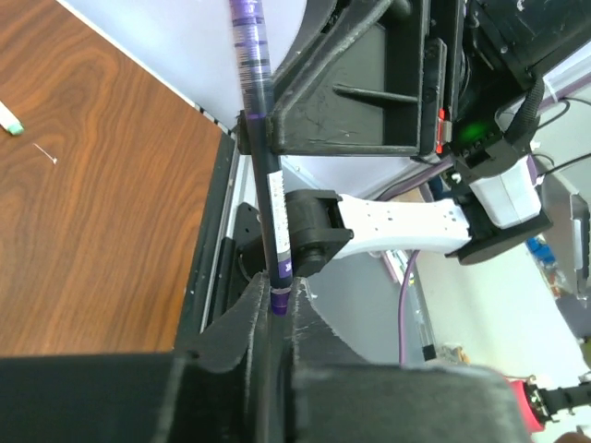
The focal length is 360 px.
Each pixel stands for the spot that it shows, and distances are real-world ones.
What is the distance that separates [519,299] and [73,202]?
7.752 feet

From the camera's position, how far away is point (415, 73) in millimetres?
152

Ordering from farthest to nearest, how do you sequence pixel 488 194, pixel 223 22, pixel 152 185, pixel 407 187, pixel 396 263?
1. pixel 396 263
2. pixel 407 187
3. pixel 223 22
4. pixel 152 185
5. pixel 488 194

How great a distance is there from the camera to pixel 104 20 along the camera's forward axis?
519 millimetres

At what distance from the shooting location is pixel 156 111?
48.9cm

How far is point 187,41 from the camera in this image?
1.778ft

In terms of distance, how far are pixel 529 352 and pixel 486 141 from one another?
2.151 meters

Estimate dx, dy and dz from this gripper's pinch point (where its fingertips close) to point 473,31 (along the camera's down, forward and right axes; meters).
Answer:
(-0.138, 0.061, 0.109)

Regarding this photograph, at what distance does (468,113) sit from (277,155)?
20.3 cm

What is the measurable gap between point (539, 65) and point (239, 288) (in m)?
0.360

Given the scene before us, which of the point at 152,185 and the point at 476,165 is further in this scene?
the point at 152,185

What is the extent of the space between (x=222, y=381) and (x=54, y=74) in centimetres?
45.7

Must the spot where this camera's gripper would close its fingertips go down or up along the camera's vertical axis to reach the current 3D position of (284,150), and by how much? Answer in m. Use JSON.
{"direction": "up", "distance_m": 0.048}

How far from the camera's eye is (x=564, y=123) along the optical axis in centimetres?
95.3

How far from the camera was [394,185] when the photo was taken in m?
0.726

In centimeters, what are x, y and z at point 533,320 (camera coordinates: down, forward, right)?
(54.3, 201.0, 130.9)

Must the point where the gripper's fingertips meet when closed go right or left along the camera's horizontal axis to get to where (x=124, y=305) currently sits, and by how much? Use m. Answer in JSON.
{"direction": "left", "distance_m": 0.156}

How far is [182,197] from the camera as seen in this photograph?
0.450 metres

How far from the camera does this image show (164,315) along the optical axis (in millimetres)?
357

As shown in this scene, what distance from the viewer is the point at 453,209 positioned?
475mm

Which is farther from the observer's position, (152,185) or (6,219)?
(152,185)

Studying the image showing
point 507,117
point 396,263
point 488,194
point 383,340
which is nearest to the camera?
point 507,117

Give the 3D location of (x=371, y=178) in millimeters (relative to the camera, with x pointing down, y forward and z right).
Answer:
(-94, 741, 145)

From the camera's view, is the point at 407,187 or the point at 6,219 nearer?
the point at 6,219

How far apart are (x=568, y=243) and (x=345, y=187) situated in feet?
1.307

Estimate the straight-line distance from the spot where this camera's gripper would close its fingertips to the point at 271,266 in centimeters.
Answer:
1.3

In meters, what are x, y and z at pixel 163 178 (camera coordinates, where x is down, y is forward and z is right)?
(-0.057, 0.442, -0.169)
